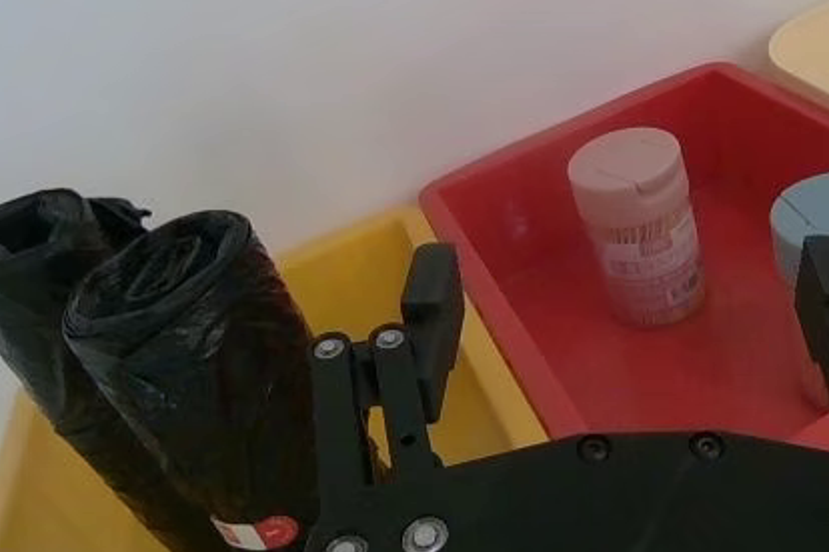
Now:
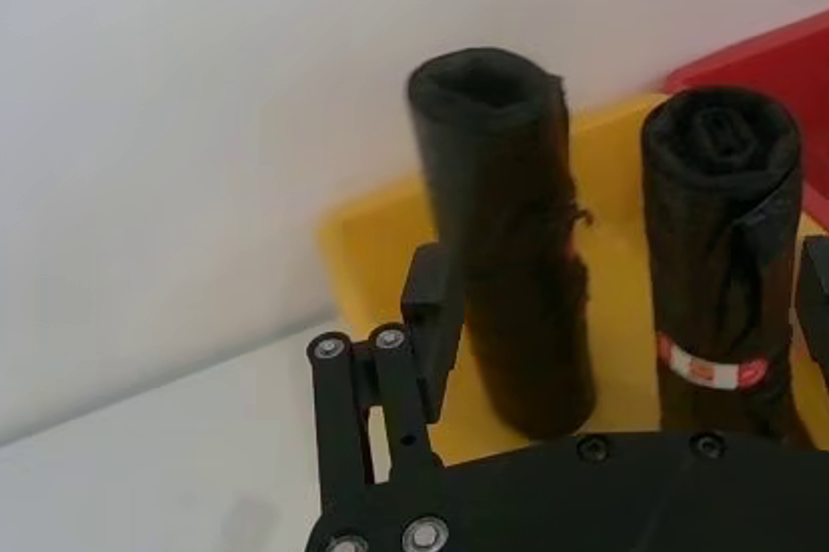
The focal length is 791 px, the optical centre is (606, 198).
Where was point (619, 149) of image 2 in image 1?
[360, 269]
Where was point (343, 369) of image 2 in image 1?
on the gripper
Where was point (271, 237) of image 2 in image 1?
out of view
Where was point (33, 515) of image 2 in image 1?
out of view
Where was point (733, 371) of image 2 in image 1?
[250, 537]
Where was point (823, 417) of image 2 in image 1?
out of view
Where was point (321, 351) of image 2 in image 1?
on the gripper
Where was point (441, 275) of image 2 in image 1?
on the gripper
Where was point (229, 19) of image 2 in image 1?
out of view
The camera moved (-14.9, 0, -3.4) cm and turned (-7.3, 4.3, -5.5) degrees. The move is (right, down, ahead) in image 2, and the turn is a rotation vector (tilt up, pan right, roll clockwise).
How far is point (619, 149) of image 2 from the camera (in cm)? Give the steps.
In image 1: (360, 269)
Lens distortion: small
Without the rotation = (360, 269) rotated by (7.3, -4.3, 5.5) degrees = (293, 141)
Shift in x = 293 − 619 = -326 px
Pixels from centre = 293 − 606 = -313 px
Depth = (focal length × move right − pixels from centre × move ahead) ÷ shift = (791 × (-14.9) − (-313) × (-3.4)) ÷ (-326) = (-11785.9 − 1064.2) ÷ (-326) = -12850.1 ÷ (-326) = 39.4 cm
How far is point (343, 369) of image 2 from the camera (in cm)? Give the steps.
In image 1: it moves with the camera, so can't triangulate
Depth by eye ≈ 14.4 cm
